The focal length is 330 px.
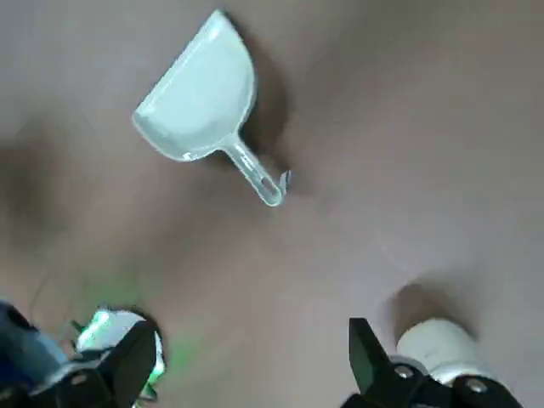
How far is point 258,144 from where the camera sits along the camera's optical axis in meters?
0.55

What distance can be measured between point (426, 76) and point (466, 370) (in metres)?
0.41

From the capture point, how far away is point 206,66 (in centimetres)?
53.3

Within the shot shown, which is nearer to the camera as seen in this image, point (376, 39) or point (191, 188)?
point (376, 39)

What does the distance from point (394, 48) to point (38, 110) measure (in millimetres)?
644

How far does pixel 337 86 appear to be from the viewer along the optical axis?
0.50 meters

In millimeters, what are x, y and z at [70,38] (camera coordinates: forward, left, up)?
(573, 355, 293)

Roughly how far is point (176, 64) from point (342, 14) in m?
0.27

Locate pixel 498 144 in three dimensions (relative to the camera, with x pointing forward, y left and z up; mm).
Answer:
(472, -326, 88)

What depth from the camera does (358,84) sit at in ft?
1.62

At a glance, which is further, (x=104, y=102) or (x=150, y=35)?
(x=104, y=102)

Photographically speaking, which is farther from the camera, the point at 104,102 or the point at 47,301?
the point at 47,301

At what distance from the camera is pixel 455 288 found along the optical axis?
53.9cm

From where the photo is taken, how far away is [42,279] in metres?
0.73

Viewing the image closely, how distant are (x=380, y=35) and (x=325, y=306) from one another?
45.2cm

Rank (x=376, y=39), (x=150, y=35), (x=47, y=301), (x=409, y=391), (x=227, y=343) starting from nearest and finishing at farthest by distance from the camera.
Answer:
(x=409, y=391), (x=376, y=39), (x=150, y=35), (x=227, y=343), (x=47, y=301)

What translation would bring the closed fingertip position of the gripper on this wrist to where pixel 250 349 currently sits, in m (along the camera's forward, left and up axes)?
(0.503, 0.037, -0.235)

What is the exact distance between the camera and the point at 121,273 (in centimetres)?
67.8

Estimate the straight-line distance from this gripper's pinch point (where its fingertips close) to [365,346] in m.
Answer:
0.06

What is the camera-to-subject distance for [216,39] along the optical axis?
1.701ft

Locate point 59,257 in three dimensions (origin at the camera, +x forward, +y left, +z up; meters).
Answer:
(0.704, 0.461, -0.111)

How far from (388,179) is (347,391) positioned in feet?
1.38

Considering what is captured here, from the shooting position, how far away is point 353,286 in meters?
0.58

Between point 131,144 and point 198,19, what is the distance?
246 mm

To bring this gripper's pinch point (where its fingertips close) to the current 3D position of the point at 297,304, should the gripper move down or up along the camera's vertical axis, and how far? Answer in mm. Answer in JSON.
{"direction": "down", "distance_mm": 129}

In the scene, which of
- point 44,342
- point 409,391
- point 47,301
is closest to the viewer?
point 409,391

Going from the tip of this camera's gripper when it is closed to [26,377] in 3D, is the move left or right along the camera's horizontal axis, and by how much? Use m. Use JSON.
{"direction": "left", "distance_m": 0.185}
